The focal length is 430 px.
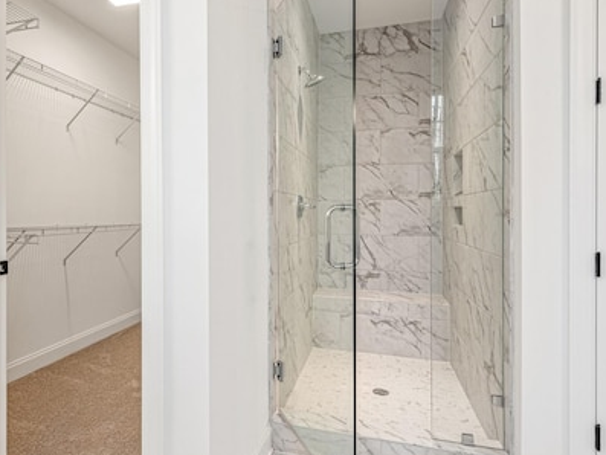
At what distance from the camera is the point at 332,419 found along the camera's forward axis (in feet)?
5.85

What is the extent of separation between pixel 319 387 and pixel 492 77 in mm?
1593

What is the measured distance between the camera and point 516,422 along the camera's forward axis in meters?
1.74

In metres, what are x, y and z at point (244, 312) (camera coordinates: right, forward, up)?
(-0.24, 1.70, -0.33)

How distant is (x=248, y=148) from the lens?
171cm

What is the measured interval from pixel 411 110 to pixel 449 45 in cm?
136

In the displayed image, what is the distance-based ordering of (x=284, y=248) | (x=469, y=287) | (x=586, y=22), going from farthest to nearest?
(x=469, y=287) > (x=284, y=248) > (x=586, y=22)

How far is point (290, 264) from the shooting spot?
2108 mm

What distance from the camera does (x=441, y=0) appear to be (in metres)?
2.47

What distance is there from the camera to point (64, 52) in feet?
10.4

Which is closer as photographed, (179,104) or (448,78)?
(179,104)

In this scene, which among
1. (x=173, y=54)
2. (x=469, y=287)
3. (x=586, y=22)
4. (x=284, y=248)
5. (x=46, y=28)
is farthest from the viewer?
(x=46, y=28)

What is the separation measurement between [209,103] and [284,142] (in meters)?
0.76

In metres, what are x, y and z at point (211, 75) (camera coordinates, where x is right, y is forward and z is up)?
(-0.29, 1.32, 0.48)

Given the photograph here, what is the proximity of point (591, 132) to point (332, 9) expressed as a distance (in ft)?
3.49

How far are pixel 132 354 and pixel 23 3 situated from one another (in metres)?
2.68

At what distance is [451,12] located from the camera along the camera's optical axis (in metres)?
2.50

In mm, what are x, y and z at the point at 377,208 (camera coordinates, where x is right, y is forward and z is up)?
(640, 3901, 173)

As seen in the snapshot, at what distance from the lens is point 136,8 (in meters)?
3.15

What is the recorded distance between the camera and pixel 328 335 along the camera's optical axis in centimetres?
190

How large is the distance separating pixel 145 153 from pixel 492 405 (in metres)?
1.80

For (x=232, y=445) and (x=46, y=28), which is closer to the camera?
(x=232, y=445)
